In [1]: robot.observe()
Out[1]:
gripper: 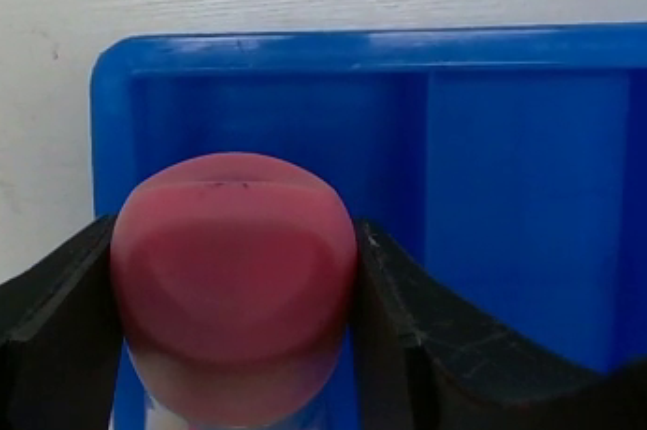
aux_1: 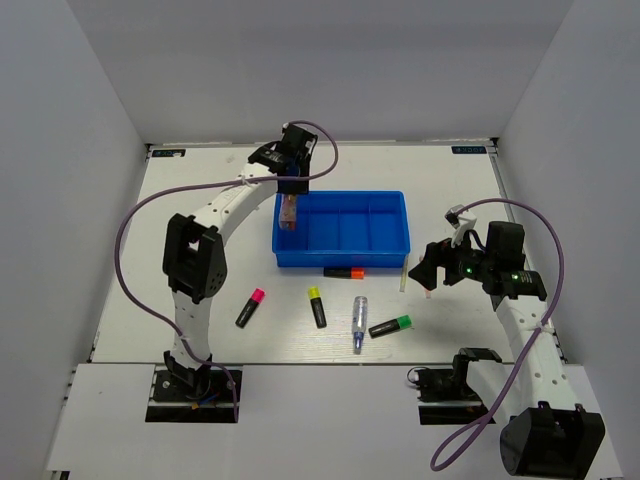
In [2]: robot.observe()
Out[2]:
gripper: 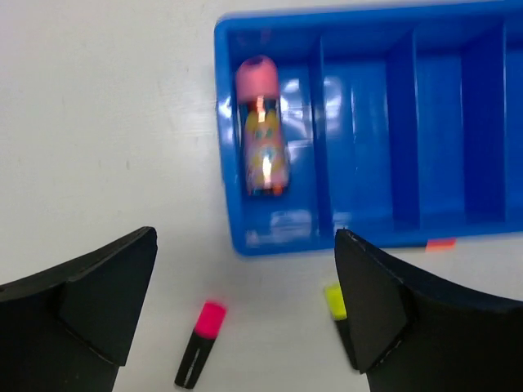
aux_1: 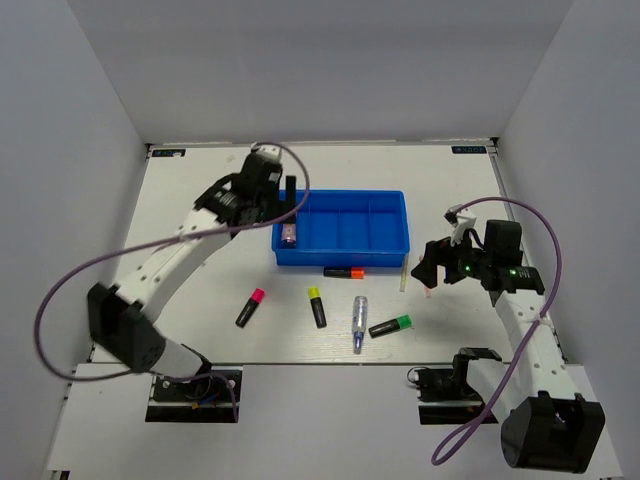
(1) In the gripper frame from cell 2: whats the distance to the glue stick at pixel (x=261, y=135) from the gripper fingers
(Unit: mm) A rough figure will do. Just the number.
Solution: 167
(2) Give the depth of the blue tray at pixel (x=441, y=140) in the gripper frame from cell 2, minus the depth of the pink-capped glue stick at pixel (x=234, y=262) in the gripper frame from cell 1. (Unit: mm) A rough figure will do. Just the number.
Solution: 219
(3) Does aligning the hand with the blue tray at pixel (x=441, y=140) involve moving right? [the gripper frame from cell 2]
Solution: Yep
